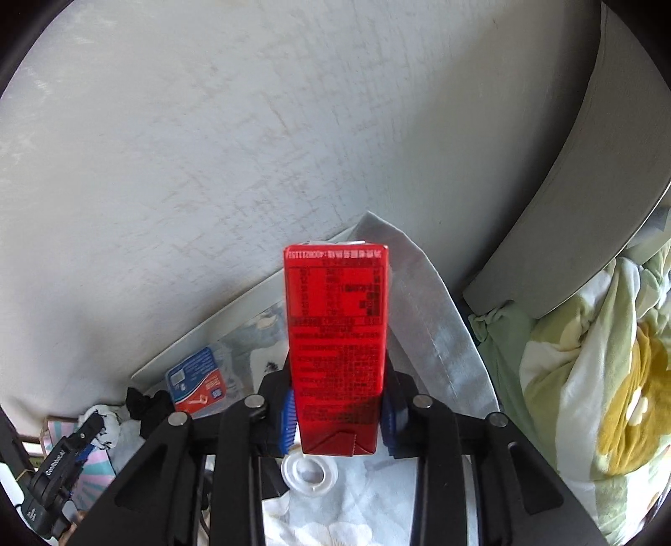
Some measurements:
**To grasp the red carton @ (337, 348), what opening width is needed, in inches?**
1.2

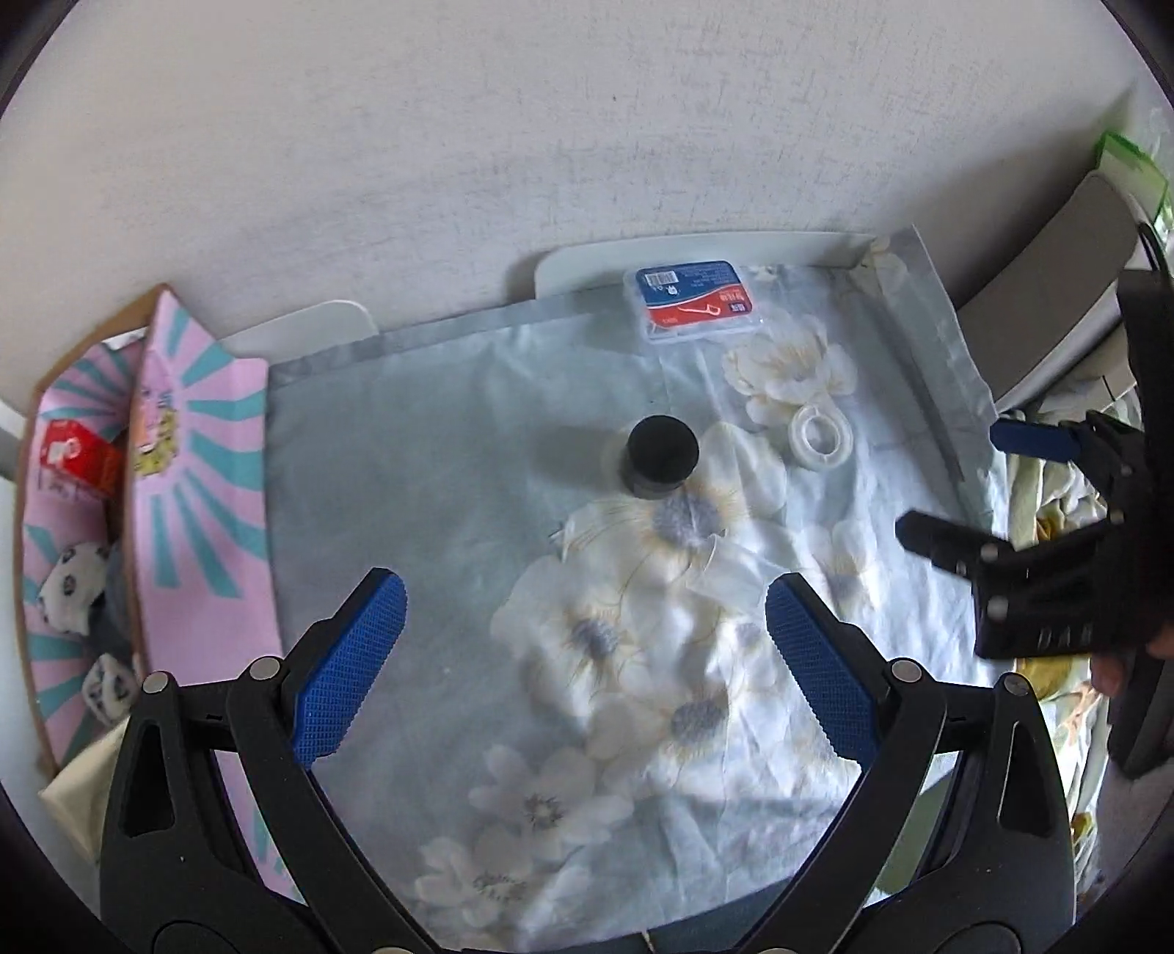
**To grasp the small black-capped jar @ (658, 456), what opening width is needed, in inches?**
1.4

